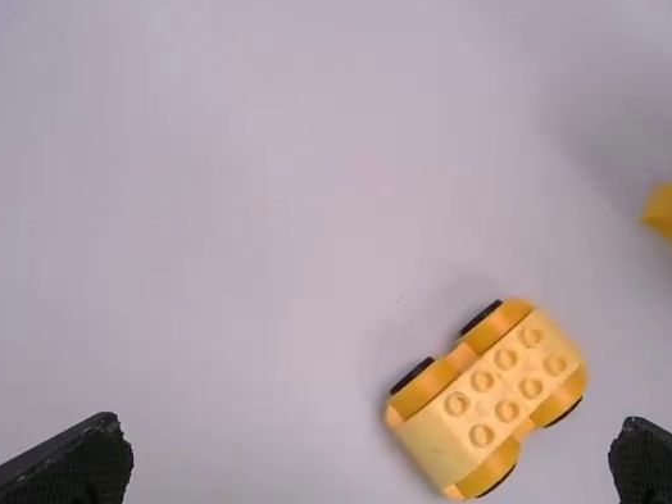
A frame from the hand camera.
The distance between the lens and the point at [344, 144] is 299 mm.
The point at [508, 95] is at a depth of 326 mm.
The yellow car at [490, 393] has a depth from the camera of 210 mm.
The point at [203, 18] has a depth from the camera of 328 mm.
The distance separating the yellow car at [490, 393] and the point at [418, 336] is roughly 55 mm.
